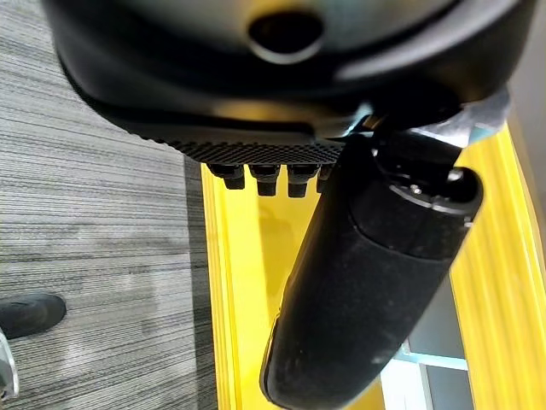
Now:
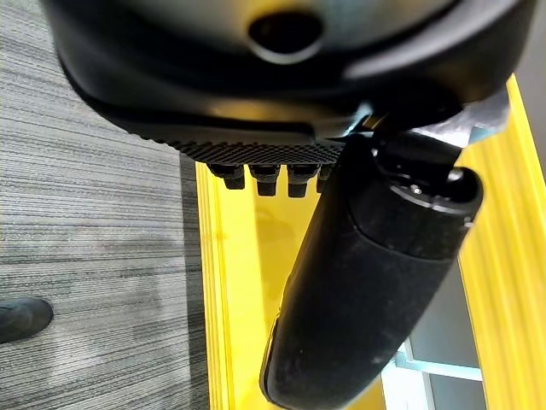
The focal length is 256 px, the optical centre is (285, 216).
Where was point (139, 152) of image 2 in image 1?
[145, 152]
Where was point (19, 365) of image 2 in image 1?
[34, 357]
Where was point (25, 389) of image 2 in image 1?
[40, 381]
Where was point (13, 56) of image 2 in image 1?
[22, 60]
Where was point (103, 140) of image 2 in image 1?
[110, 141]
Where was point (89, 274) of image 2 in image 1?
[99, 271]
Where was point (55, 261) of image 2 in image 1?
[66, 259]
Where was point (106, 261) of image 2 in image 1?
[115, 258]
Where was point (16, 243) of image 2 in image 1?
[30, 242]
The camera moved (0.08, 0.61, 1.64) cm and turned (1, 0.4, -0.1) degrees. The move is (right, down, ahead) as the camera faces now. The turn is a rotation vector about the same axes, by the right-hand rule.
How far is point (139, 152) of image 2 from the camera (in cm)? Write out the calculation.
Match in image 1: (145, 152)
Lens distortion: small
Without the rotation = (145, 152) rotated by (-1, -0.4, 0.1) degrees = (143, 156)
Shift in x = 143 - 139 = 4 px, too small to triangulate
Depth by eye ≈ 55.3 cm
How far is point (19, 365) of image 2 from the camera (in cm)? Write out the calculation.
Match in image 1: (34, 357)
Lens distortion: too large to triangulate
Depth by eye ≈ 38.3 cm
